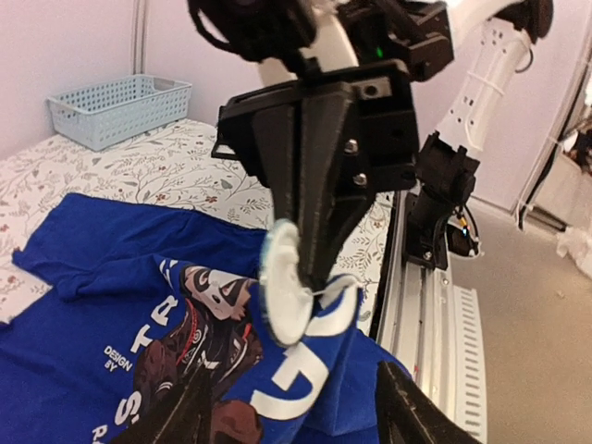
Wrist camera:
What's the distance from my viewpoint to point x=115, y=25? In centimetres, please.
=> 60.4 centimetres
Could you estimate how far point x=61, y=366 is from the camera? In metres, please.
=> 0.199 metres
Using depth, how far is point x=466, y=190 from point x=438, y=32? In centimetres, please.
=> 24.5 centimetres
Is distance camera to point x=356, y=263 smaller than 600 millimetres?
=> Yes
